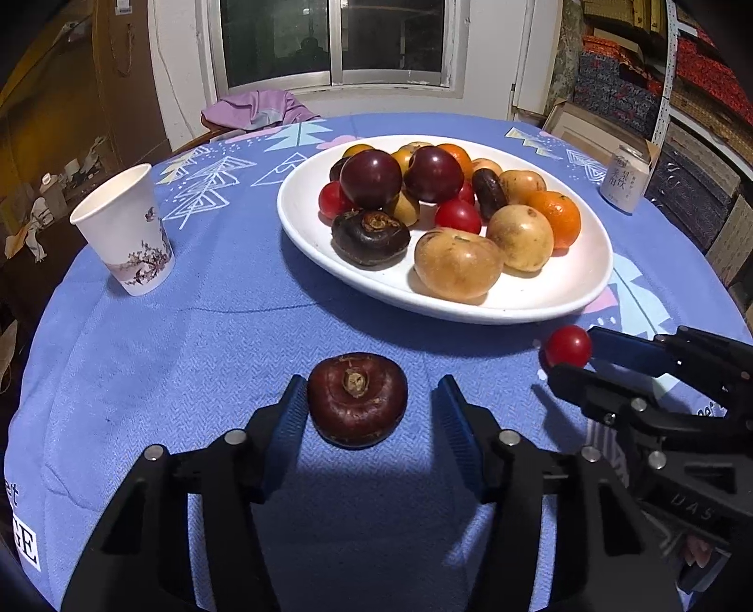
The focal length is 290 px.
To hold on to the paper cup for as long as possible while panning, which way should the camera go, right or left?
Answer: left
A mislabeled point sits on the dark brown-red fruit at (x=356, y=391) although it was supposed to mark the paper cup. Is the mistake an offset to the right or left?
Answer: right
If the photo is rotated 90 degrees clockwise, which ends up farther right: the dark brown-red fruit at (x=356, y=391) or the small red tomato at (x=456, y=213)?
Answer: the small red tomato
